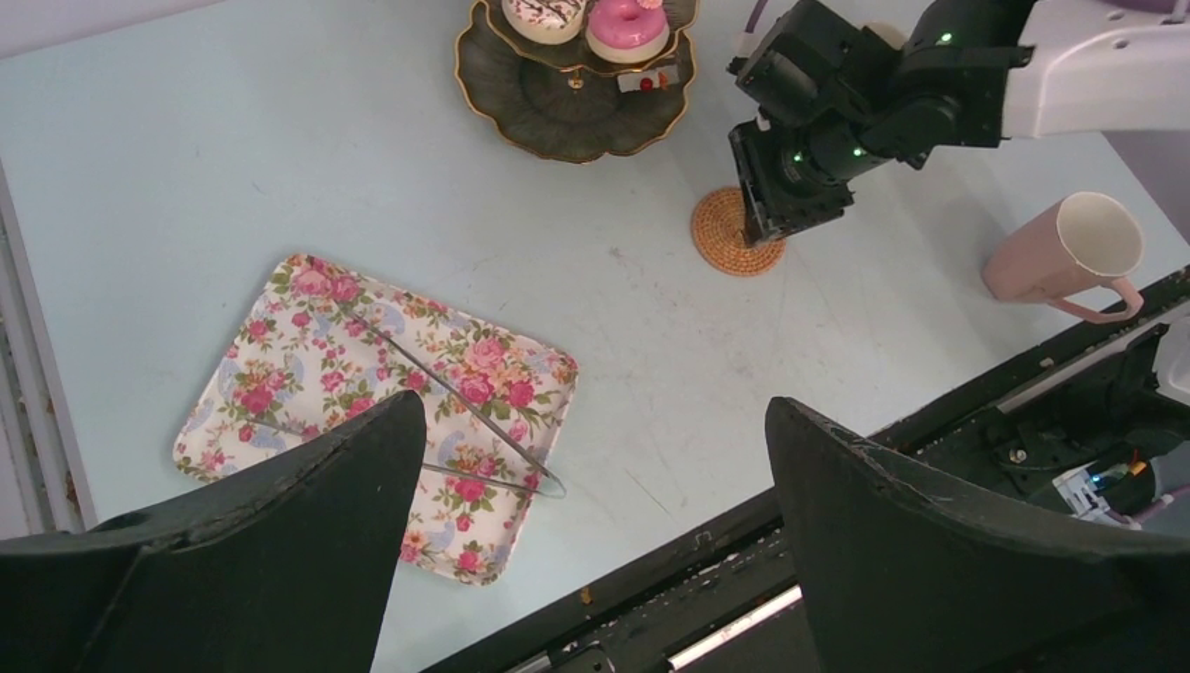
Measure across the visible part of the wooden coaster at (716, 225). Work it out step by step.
Actual size ~ 9.7 cm
Edges: (702, 201), (763, 272)
Size in the image = sqrt((763 - 702)**2 + (272 - 201)**2) = 94 px
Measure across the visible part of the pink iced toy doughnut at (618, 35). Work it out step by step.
Actual size ~ 6.9 cm
Edges: (587, 31), (670, 31)
Size in the image = 670 - 587 = 83 px
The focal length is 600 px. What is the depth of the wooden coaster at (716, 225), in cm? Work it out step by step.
Distance = focal length * actual size / size in the image = 600 * 9.7 / 94 = 61.9 cm
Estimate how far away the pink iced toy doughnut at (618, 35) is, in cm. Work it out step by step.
Distance = focal length * actual size / size in the image = 600 * 6.9 / 83 = 49.9 cm
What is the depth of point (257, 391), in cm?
52.9
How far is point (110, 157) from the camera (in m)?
0.580
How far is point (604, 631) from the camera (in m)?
0.501
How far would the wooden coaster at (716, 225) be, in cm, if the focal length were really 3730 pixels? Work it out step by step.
Distance = focal length * actual size / size in the image = 3730 * 9.7 / 94 = 384.9 cm
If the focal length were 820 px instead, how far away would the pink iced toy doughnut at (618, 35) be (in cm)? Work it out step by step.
Distance = focal length * actual size / size in the image = 820 * 6.9 / 83 = 68.2 cm
